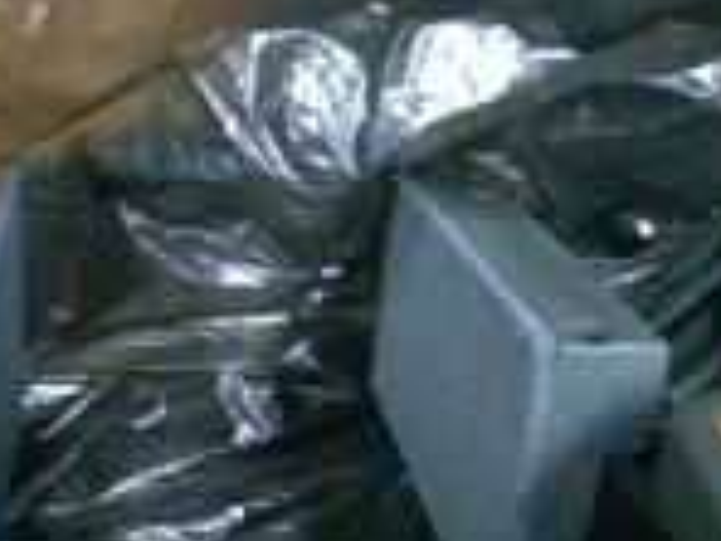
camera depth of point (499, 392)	83 mm
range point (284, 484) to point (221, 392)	11 mm
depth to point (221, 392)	105 mm
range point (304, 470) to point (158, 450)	15 mm
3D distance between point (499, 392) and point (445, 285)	12 mm
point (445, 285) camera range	91 mm
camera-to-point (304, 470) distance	108 mm
